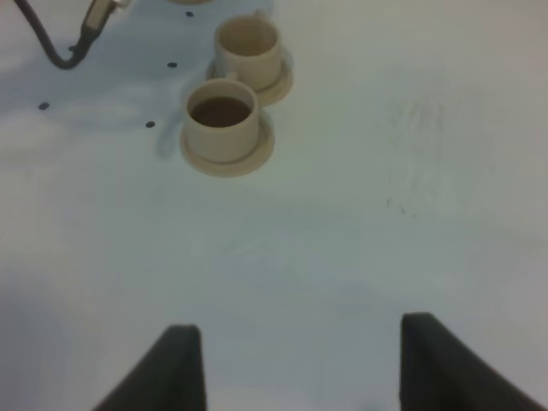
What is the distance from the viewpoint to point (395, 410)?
34.8 centimetres

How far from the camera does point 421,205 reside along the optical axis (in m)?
0.434

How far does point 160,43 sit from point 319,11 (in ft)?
0.499

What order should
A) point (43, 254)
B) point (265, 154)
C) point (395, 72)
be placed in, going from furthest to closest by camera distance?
point (395, 72)
point (265, 154)
point (43, 254)

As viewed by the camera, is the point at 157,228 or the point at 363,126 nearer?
the point at 157,228

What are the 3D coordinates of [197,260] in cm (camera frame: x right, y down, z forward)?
(-5.2, 3.7, 40.8)

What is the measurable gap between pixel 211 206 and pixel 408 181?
146mm

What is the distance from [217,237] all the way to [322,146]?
0.114m

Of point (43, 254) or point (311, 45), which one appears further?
point (311, 45)

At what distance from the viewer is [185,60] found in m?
0.529

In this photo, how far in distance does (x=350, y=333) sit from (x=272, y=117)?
0.193 m

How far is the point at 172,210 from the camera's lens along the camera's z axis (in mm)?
433

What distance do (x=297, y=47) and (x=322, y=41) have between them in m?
0.024

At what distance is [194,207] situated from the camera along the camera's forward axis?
43.4 centimetres

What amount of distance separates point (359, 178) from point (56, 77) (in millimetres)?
269

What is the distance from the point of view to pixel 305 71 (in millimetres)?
520

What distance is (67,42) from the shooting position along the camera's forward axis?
53.9 centimetres

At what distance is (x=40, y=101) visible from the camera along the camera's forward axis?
1.622 feet

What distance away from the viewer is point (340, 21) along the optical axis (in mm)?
563

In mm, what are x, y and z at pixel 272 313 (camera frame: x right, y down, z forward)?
(-1, 68, 384)

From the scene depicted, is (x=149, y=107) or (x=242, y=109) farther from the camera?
(x=149, y=107)

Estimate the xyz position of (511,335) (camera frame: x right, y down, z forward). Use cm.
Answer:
(4.2, 2.3, 10.8)

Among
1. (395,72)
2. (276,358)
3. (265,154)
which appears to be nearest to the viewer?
(276,358)
